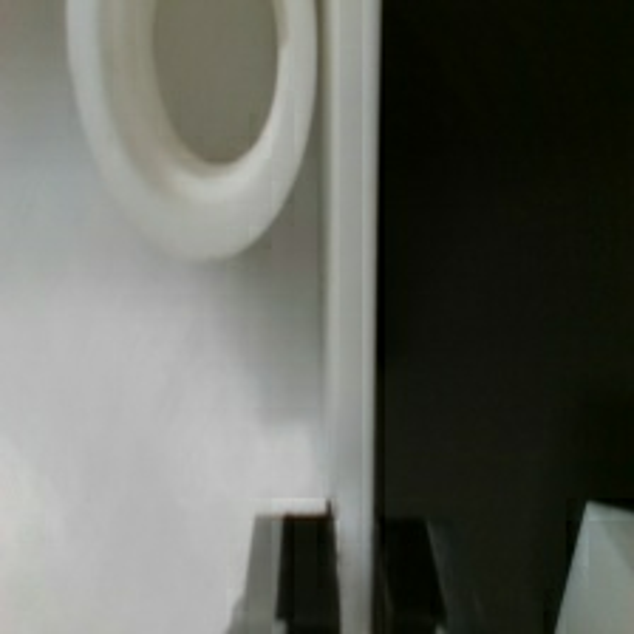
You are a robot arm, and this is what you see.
The z-distance from the camera to the spot at (26, 298) is 11 cm.
Measured in 3D, the distance from the spot at (479, 397) to the spot at (43, 360) is 11 cm.
In camera coordinates, the spot at (493, 89) has a depth of 10 cm.
Measured in 3D, the distance from the spot at (26, 298) to the spot at (493, 89) is 11 cm.
Along the camera's viewing axis, the spot at (479, 397) is 11 cm out.
